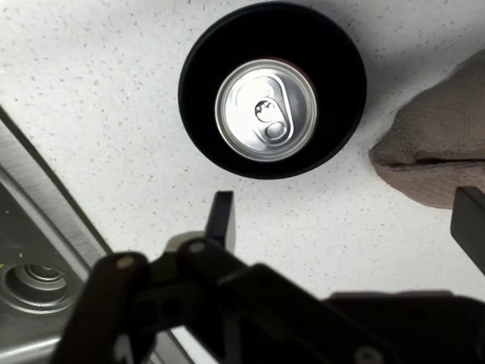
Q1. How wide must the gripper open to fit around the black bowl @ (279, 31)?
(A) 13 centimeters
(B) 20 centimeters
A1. A

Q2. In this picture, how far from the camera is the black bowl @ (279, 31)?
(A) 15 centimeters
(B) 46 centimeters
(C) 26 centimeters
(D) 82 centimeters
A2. C

